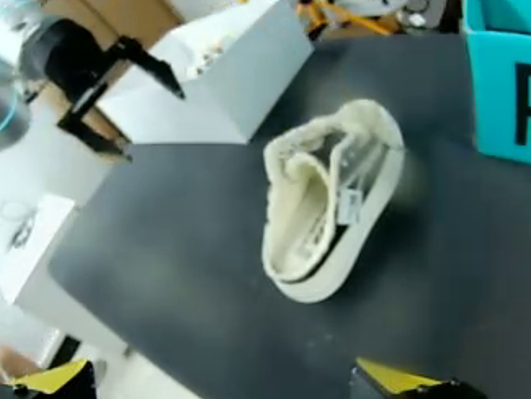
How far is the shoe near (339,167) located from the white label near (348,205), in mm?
roughly 44 millimetres
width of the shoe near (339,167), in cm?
roughly 13.5 centimetres
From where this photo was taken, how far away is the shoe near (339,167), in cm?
roughly 28.9 centimetres
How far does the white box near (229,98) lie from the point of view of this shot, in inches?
roughly 19.8 inches
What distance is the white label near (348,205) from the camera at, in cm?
roughly 31.5 centimetres
